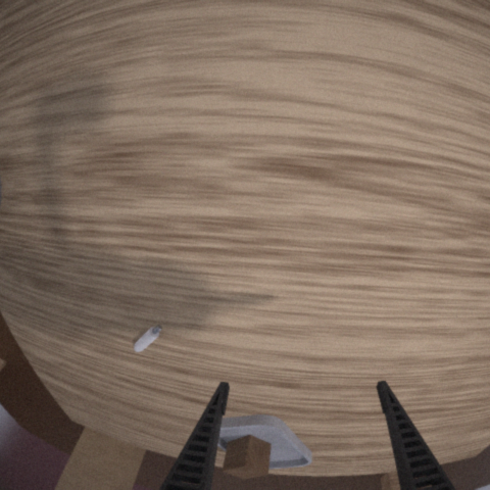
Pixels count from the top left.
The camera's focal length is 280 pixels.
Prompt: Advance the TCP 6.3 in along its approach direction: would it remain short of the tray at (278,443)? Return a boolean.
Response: false

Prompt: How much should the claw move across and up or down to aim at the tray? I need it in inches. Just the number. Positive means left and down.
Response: +0.7, +10.3

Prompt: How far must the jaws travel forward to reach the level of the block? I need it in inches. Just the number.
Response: 2.1

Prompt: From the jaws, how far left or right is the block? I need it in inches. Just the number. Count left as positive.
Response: +2.2

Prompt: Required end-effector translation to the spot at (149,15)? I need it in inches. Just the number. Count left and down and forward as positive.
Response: +3.8, -7.7, +3.5

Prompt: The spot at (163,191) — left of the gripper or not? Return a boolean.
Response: true

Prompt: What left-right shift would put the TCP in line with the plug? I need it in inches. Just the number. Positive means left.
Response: +5.3

